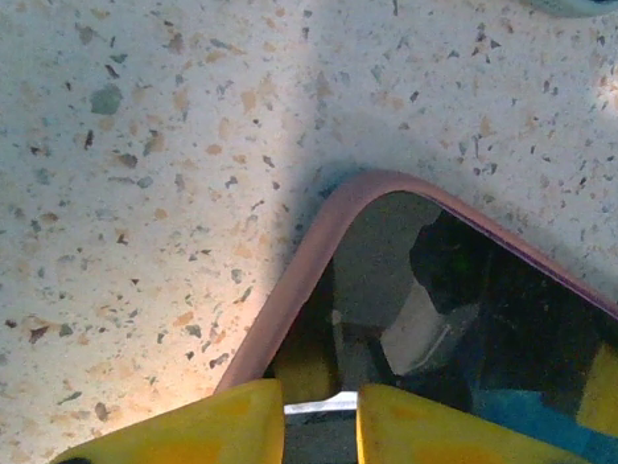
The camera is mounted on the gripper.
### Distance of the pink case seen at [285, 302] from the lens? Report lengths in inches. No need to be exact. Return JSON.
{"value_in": 4}

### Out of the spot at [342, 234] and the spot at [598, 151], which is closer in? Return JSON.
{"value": "spot at [342, 234]"}

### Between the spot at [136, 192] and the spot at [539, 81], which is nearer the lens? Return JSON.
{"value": "spot at [136, 192]"}

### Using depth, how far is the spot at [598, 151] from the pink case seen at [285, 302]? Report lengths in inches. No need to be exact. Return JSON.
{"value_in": 4}

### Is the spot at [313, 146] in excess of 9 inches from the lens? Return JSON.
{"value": false}

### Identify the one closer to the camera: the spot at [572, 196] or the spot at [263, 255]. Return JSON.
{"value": "spot at [263, 255]"}

